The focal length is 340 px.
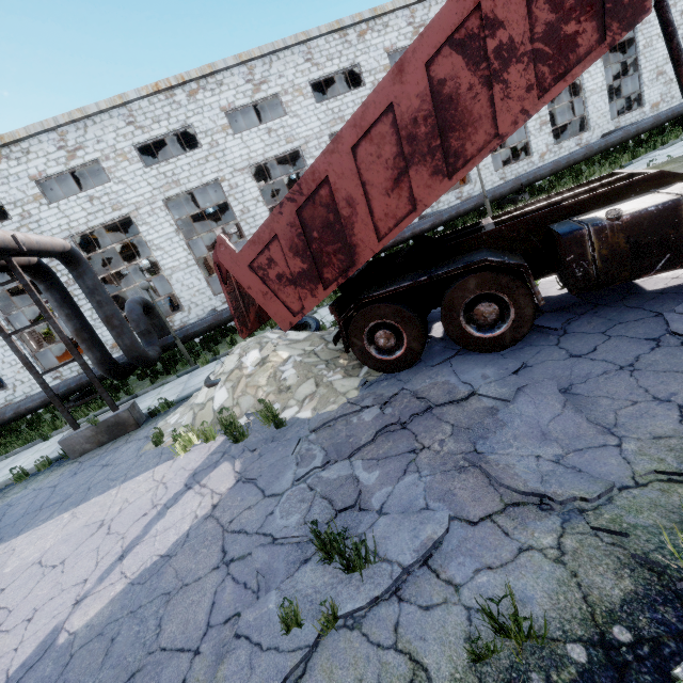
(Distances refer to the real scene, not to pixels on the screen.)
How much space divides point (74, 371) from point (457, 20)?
813 inches

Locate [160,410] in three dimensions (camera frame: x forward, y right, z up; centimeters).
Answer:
(914, -484, -184)

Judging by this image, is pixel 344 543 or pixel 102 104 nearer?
pixel 344 543

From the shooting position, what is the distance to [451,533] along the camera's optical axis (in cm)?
286

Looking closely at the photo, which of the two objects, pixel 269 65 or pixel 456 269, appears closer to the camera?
pixel 456 269

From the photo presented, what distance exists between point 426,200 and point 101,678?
580 cm

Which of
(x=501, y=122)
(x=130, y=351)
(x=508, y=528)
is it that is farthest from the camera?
(x=130, y=351)

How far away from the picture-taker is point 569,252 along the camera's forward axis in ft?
13.4

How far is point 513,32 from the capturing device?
3453 millimetres

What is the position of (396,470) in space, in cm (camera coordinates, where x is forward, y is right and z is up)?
(378, 61, -142)

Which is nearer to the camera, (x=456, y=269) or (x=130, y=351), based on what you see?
(x=456, y=269)

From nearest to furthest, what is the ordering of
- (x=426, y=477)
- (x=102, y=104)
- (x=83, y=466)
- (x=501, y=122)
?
(x=426, y=477) → (x=501, y=122) → (x=83, y=466) → (x=102, y=104)

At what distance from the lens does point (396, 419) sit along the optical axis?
445cm

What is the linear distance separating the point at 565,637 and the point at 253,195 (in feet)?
62.4

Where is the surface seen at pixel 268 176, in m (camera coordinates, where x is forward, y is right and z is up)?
(34.16, -7.31, 16.49)

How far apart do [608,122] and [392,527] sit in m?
29.6

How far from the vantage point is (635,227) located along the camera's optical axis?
3.79 metres

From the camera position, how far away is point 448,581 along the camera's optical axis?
2525 millimetres

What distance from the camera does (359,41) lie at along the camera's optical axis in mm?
17266

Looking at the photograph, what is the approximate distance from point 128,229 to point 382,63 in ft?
87.6

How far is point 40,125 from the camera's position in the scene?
14.7 m

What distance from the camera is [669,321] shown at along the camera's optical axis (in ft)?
13.6

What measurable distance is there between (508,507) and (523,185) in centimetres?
1766
